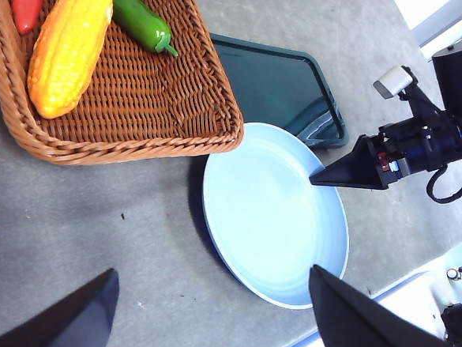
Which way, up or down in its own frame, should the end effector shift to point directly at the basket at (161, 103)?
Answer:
Up
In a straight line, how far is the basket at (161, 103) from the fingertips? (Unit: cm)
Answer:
27 centimeters
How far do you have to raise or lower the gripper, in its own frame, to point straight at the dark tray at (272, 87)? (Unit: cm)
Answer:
Up 3 centimeters
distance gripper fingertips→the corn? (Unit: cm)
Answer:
23 centimeters
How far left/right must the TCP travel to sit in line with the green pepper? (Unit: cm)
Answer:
Left 7 centimeters
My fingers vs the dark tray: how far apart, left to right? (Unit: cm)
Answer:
Right 8 centimeters
